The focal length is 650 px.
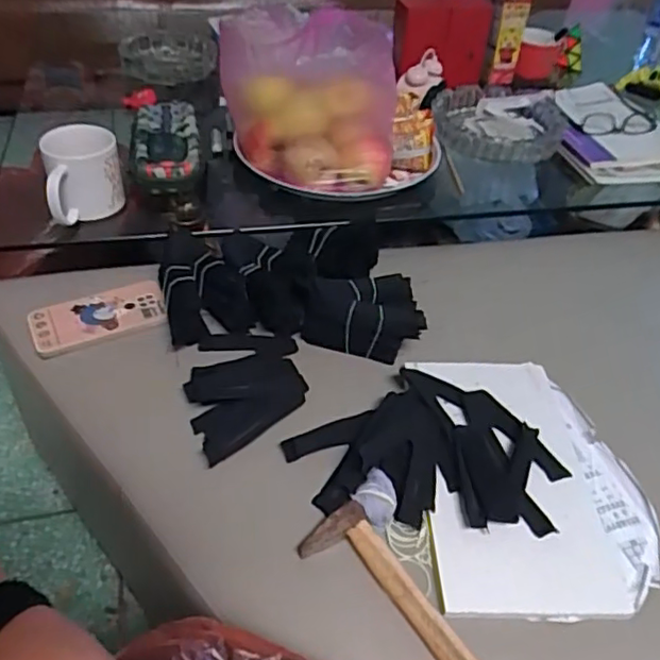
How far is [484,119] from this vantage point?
3.604 feet

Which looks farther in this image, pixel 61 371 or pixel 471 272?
pixel 471 272

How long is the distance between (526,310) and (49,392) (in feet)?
2.27

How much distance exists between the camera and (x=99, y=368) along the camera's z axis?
0.73m

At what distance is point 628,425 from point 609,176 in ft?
1.27

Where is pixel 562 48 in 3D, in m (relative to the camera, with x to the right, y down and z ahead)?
(0.454, -0.549, 1.259)

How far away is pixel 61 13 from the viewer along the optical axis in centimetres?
151.5

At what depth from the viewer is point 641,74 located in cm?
124.9

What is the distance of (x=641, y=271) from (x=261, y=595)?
0.77 meters

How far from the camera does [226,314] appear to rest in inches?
29.49

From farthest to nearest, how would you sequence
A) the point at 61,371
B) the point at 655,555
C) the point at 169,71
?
1. the point at 169,71
2. the point at 61,371
3. the point at 655,555

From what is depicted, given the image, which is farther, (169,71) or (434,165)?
(169,71)

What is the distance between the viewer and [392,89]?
88.4cm

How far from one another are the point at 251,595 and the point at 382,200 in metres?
0.61

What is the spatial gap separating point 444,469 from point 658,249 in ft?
2.02

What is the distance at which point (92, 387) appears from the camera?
0.71 metres

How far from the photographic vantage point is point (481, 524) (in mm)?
583

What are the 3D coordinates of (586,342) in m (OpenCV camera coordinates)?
(0.403, 0.020, 1.012)

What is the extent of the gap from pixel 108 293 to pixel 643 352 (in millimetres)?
797

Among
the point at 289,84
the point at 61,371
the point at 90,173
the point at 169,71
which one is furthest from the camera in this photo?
the point at 169,71

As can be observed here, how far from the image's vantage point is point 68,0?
1.53 m

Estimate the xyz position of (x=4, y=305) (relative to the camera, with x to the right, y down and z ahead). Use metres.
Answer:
(-0.403, -0.030, 0.802)

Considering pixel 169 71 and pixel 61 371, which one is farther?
pixel 169 71
